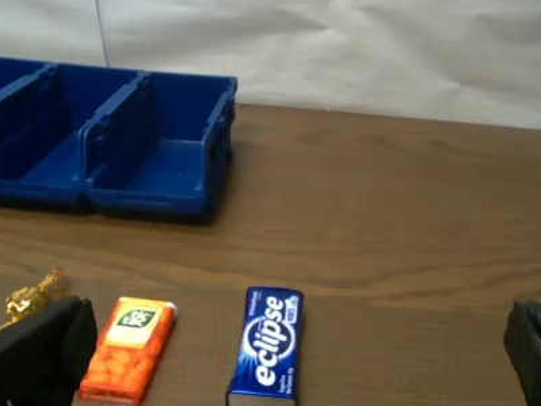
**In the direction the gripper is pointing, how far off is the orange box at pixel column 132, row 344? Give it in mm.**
103 mm or so.

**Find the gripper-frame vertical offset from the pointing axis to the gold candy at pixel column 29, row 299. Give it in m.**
You'd move 0.136 m down.

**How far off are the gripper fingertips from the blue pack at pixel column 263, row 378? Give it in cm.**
Estimated at 17.0 cm.

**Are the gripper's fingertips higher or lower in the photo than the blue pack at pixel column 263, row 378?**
The gripper's fingertips are higher in the photo.

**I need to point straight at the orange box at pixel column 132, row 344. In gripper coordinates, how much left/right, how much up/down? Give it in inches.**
It's 4.1 in left and 5.5 in down.

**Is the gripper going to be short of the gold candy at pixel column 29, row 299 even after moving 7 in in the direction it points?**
Nope

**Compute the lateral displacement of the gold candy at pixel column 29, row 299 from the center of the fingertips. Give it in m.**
Around 0.180 m left.

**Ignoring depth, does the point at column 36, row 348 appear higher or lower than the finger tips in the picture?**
The point at column 36, row 348 is lower in the picture.

